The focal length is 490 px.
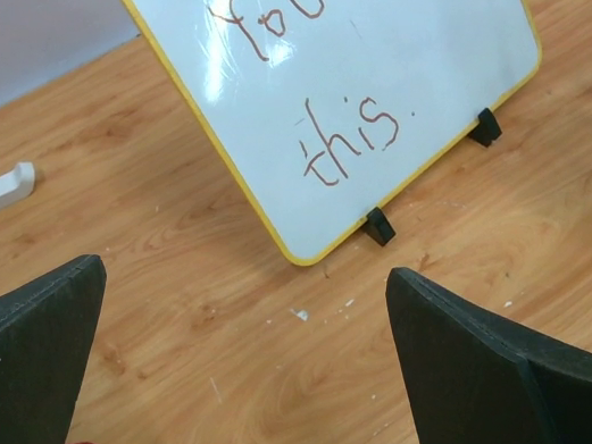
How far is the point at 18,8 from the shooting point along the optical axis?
22.62 inches

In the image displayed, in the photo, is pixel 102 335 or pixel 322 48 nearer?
pixel 322 48

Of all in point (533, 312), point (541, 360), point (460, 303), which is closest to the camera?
point (541, 360)

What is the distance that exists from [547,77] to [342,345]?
1.213ft

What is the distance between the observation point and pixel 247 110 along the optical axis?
0.37 m

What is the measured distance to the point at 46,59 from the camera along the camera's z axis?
2.082ft

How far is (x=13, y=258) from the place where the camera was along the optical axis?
47.8cm

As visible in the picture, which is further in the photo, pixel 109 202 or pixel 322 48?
pixel 109 202

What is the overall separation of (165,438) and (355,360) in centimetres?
16.0

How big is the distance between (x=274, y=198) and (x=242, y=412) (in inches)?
6.65

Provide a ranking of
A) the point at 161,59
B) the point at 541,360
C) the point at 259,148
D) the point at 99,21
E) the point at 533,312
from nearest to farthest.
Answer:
the point at 541,360
the point at 161,59
the point at 259,148
the point at 533,312
the point at 99,21

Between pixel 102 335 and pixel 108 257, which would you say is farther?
pixel 108 257

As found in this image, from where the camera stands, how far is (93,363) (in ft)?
1.34

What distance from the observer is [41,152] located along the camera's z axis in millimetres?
560

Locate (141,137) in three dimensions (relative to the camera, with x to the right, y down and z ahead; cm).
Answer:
(-18.1, -9.8, 55.6)

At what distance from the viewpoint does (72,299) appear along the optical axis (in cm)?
11.8

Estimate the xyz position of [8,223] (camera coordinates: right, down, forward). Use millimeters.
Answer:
(-313, 2, 504)

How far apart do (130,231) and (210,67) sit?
0.21 meters

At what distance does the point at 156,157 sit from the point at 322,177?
0.22 metres

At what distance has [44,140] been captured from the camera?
571 millimetres

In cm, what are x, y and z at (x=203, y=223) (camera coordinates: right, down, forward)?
(-9.2, 0.1, 48.1)

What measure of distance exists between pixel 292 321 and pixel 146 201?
0.674 feet

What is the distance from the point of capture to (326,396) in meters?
0.38
